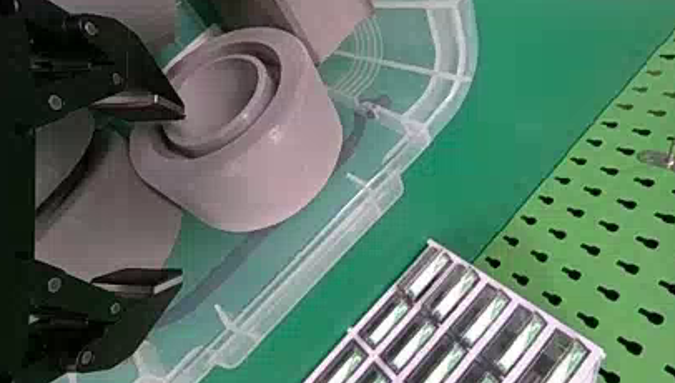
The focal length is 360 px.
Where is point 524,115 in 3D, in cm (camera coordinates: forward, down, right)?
(52.3, -11.0, 27.3)

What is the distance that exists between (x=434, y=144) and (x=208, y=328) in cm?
33.8

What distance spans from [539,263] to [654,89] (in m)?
0.418

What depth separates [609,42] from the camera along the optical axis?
1.927 ft

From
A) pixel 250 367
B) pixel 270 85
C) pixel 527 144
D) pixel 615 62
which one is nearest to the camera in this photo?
pixel 270 85

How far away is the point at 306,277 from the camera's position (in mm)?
182

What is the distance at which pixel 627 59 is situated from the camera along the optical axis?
655 mm

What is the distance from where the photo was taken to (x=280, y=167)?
15.5 centimetres

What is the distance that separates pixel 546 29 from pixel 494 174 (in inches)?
7.98

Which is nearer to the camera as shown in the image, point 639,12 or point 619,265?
point 619,265

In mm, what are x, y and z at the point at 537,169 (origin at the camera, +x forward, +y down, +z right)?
(618, -39, 345)

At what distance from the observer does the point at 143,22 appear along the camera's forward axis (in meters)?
0.131

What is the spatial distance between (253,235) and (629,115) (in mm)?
755

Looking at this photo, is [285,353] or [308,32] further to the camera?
[285,353]

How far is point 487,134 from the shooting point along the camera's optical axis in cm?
48.8

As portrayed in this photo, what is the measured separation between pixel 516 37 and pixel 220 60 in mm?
402

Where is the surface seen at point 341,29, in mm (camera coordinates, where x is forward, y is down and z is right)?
(184, -83, 2)

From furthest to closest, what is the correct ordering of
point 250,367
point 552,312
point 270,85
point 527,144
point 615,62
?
point 615,62, point 527,144, point 552,312, point 250,367, point 270,85

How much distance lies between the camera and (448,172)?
1.533 ft

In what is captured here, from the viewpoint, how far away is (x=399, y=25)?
0.640 feet

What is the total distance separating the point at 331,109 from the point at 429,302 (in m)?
0.336

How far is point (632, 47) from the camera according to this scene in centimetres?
64.8

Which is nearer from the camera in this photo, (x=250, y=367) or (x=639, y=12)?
(x=250, y=367)
